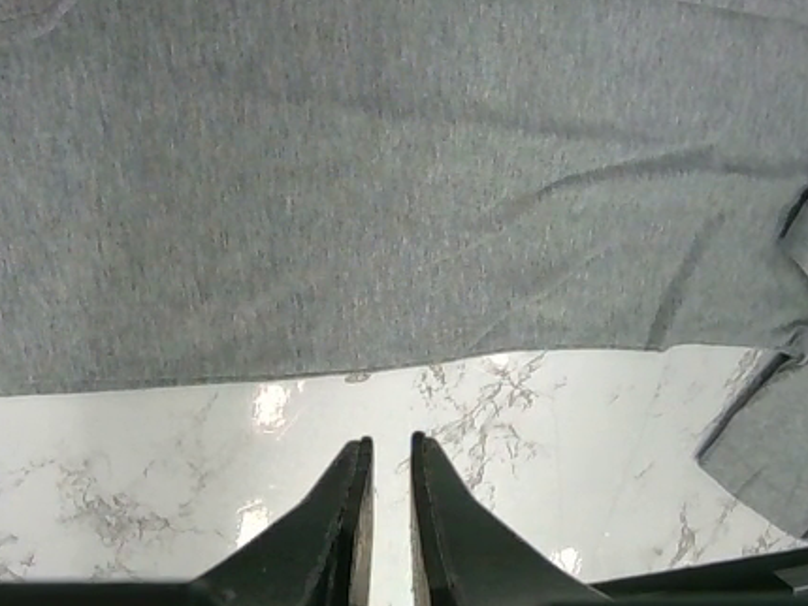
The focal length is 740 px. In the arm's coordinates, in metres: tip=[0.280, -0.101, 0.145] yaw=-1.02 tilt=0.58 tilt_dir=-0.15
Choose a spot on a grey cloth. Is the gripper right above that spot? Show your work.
Grey cloth: at (232, 142)
Spot straight below the gripper: (246, 261)
Error right in the picture ≈ 0.000 m
Error up in the picture ≈ 0.041 m
Picture right, in the arm's axes = (cos(yaw), sin(yaw)) = (cos(-1.02), sin(-1.02)) = (0.523, -0.852)
Picture up, in the arm's axes = (-sin(yaw), cos(yaw)) = (0.852, 0.523)
Move = error right × picture right + error up × picture up = 0.000 × (0.523, -0.852) + 0.041 × (0.852, 0.523) = (0.035, 0.021) m
Goal = tip + move = (0.280, -0.101) + (0.035, 0.021) = (0.315, -0.080) m
Length of the move = √(0.035² + 0.021²) = 0.041 m
Lined up (within 0.02 m)? 0.041 ≥ 0.02, so no
